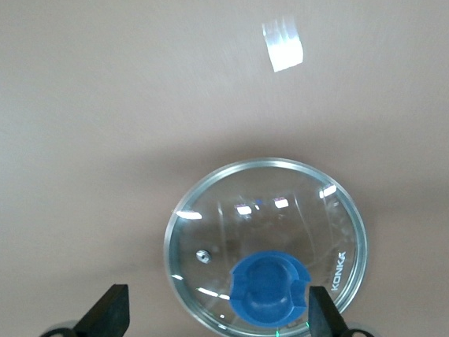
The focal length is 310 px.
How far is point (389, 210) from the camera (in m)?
0.253
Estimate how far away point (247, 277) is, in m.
0.214
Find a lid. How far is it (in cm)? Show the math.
Location: (267, 226)
Edge pixels: (185, 306), (346, 193)
Size in the image = sqrt((346 - 185)^2 + (306 - 193)^2) = 197 px
Actual size ≈ 17.0 cm
Depth = focal length * actual size / size in the image = 310 * 17.0 / 197 = 26.8 cm
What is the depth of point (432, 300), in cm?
27.1
